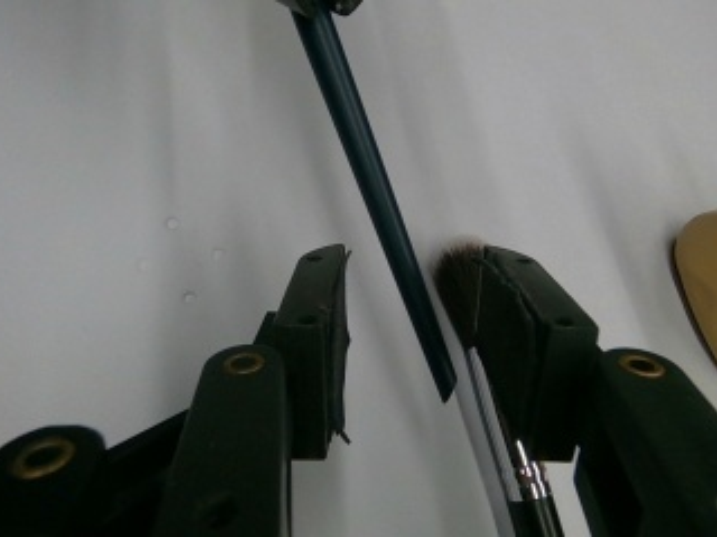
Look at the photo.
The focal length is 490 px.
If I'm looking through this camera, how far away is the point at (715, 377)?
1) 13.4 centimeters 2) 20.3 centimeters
2)

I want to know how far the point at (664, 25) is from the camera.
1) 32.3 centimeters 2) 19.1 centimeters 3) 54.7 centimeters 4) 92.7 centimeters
1)

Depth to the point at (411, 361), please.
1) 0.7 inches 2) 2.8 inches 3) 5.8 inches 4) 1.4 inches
3)

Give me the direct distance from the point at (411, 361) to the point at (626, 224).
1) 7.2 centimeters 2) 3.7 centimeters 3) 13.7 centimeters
3)

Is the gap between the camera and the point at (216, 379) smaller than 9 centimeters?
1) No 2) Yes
2)

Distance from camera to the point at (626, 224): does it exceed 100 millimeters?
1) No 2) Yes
2)

